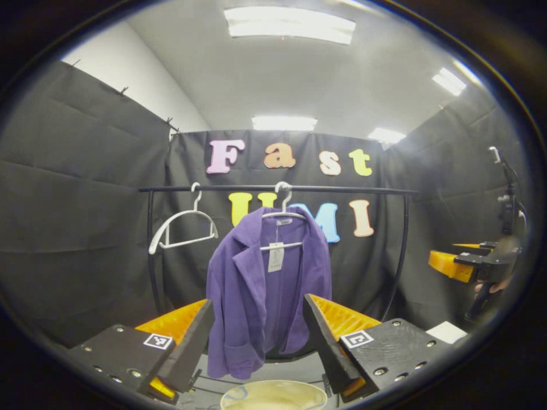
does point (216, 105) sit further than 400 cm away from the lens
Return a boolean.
false
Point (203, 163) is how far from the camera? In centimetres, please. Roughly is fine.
132
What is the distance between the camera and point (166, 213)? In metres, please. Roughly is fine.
1.17
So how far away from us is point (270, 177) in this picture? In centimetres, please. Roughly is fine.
136
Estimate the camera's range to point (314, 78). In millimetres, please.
1843
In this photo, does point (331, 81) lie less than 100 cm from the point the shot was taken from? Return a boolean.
false
